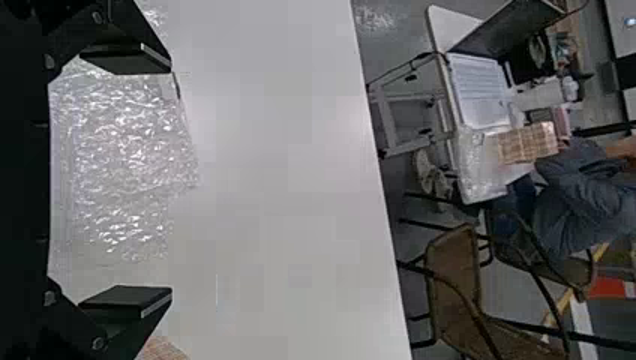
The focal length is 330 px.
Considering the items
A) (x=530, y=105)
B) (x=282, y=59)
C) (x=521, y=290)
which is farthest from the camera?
(x=521, y=290)

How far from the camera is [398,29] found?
221.3cm

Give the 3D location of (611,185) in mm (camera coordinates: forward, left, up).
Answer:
(1225, -1092, -26)

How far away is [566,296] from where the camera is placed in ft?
11.80

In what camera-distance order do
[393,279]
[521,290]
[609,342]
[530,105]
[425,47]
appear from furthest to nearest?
[521,290] > [425,47] > [609,342] > [530,105] > [393,279]

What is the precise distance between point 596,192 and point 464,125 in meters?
0.72

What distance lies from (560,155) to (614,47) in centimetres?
898.1

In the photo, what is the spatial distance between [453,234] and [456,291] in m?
0.36

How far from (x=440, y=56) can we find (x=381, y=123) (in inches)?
41.85

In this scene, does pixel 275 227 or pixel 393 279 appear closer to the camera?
pixel 275 227

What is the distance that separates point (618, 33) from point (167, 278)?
408.63 inches

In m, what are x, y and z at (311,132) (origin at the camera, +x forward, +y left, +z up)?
(0.457, 0.017, 0.064)

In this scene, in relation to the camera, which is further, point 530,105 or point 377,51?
point 377,51

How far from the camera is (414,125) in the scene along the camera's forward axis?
2.08 metres

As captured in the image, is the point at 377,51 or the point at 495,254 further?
the point at 377,51

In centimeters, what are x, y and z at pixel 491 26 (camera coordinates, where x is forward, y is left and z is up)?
(89.6, -46.6, 42.2)

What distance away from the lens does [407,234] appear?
1903 millimetres

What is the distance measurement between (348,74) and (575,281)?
1.63 metres

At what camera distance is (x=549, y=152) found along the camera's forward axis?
971 mm

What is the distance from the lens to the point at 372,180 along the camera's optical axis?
520 millimetres

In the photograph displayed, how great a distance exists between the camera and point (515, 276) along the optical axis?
9.621ft

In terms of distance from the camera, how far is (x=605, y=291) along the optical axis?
3.46 metres

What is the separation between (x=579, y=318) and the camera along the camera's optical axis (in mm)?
3734
